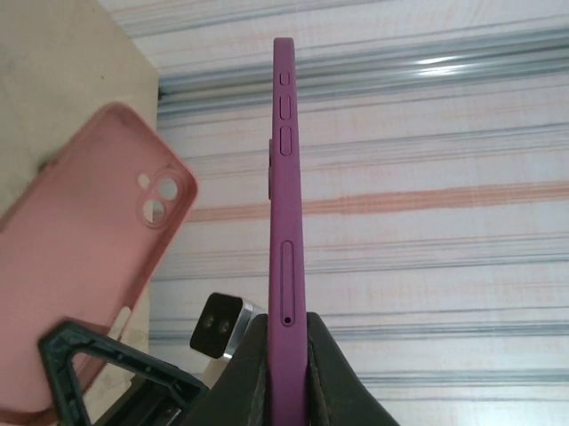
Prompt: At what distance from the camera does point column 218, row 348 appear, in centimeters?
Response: About 22 centimeters.

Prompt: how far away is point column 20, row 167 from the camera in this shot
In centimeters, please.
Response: About 35 centimeters.

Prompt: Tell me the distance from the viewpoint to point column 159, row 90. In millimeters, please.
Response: About 693 millimeters.

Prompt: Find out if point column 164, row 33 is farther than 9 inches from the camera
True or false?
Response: True.

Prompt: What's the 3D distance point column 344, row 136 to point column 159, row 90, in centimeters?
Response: About 38 centimeters.

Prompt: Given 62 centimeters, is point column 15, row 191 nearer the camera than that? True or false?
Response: True.

